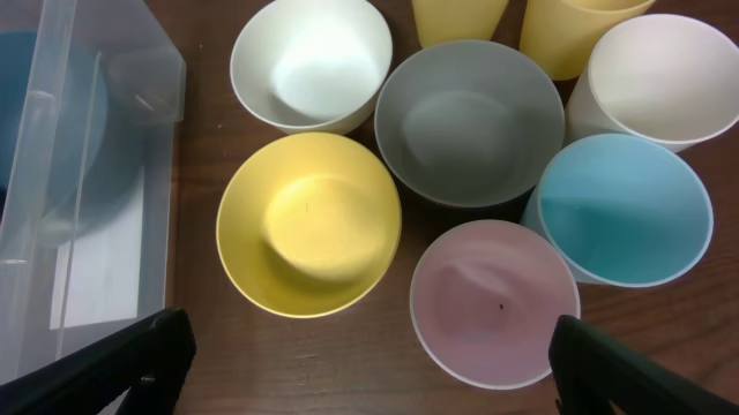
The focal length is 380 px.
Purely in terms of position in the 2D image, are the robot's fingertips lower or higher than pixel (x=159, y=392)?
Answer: higher
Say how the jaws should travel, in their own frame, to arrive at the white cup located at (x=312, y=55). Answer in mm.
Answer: left 47 millimetres; up 55 millimetres; forward 268 millimetres
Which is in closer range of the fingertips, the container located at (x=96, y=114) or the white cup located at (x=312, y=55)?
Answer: the container
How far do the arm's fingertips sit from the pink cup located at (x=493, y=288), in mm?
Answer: 176 millimetres
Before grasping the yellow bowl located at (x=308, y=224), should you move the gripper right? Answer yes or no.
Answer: no
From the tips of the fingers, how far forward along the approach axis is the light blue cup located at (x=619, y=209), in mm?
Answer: 138 millimetres
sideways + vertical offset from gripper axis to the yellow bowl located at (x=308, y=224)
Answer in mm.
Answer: left 44 millimetres; down 57 millimetres
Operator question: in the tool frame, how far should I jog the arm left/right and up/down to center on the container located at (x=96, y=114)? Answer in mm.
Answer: left 157 millimetres; up 30 millimetres
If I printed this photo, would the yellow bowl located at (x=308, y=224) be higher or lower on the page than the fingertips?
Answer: higher
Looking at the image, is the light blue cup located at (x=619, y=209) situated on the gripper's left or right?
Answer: right
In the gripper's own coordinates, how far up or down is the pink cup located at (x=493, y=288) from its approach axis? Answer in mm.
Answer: down 82 millimetres
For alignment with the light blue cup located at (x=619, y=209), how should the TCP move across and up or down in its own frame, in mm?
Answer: right 156 millimetres; down 26 millimetres
